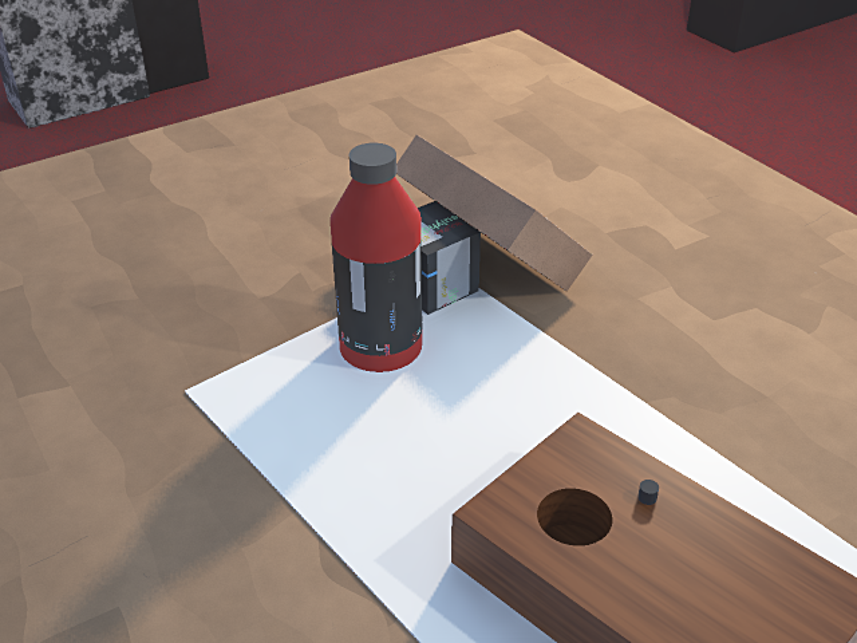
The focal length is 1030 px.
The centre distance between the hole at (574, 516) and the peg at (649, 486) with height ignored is 2 in.
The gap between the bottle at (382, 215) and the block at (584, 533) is 6 in.
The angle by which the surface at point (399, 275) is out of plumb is 0°.
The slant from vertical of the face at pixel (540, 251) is 0°.
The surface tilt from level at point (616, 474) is 0°.
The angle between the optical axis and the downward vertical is 52°.
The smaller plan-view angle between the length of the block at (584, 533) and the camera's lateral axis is 44°.
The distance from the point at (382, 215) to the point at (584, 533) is 9 in.
